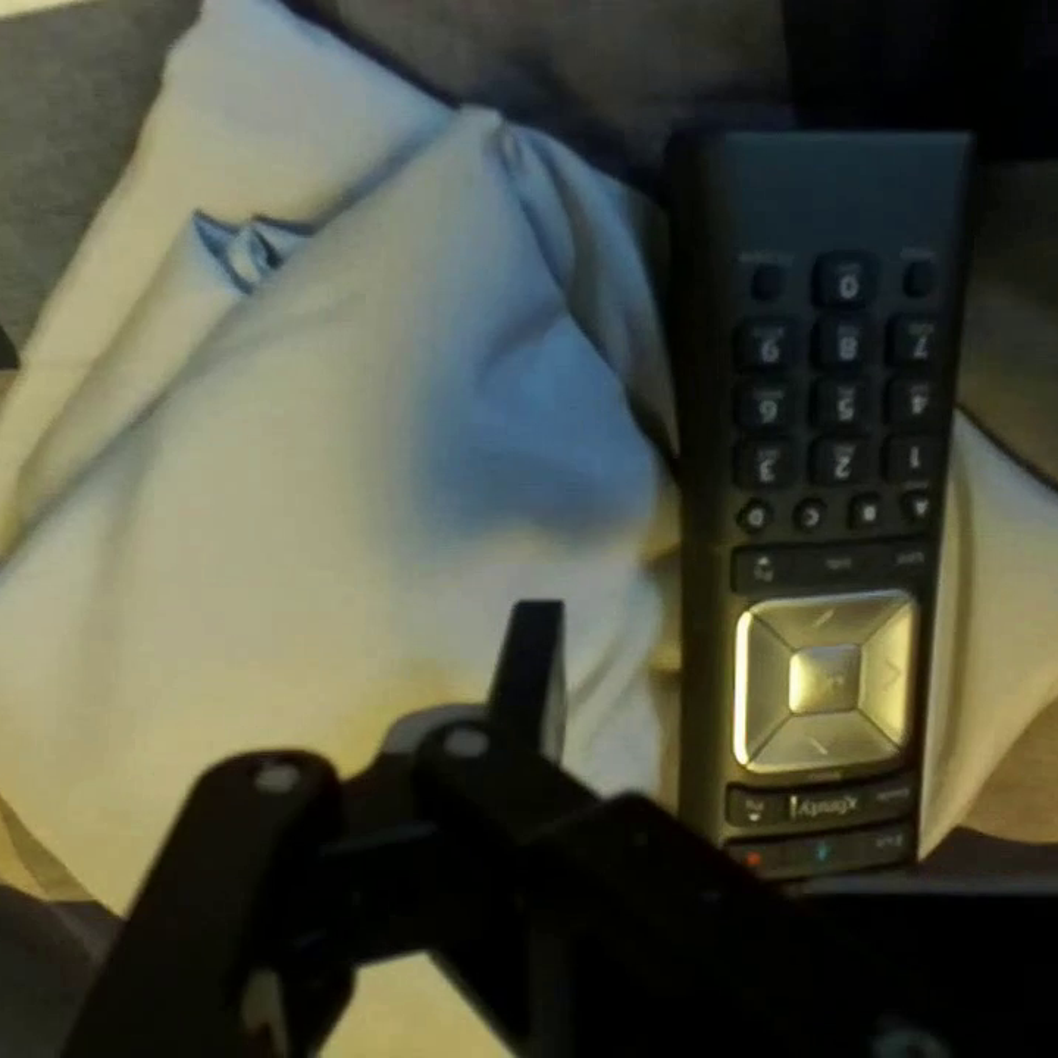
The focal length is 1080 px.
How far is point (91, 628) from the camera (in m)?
0.17
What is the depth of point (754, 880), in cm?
8.8
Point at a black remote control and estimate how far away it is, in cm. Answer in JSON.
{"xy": [817, 215], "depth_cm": 17.1}
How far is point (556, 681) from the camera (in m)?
0.14
